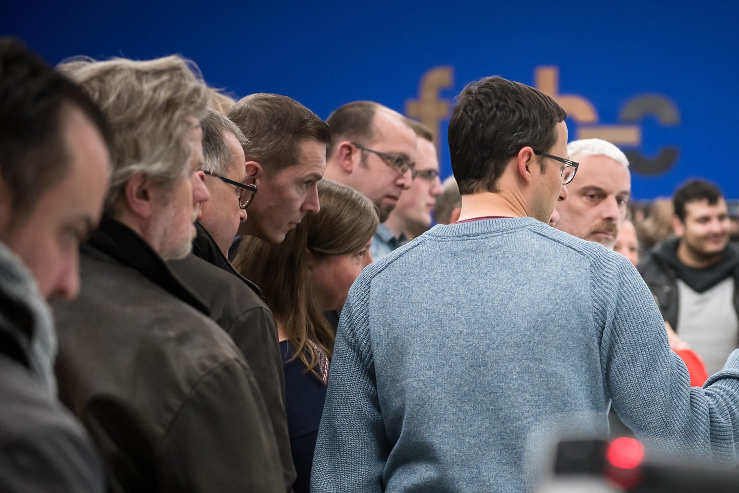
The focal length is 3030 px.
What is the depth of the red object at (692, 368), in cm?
532.6
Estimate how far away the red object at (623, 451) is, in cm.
274.8
